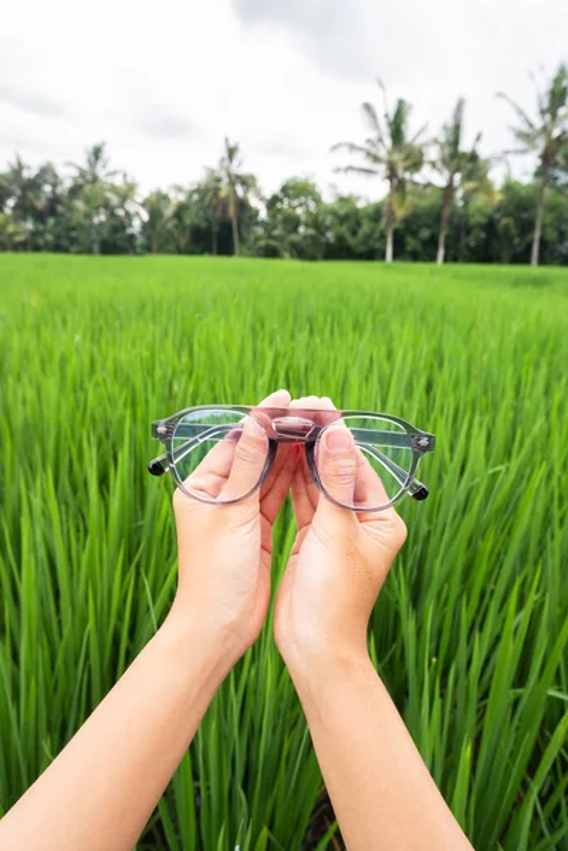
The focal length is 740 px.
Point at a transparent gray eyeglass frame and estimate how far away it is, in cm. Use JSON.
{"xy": [296, 433], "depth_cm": 36.5}
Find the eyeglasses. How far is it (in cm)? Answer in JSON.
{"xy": [270, 427], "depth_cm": 35.9}
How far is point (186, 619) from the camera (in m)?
0.314
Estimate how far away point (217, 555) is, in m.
0.337
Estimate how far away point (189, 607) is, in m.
0.318
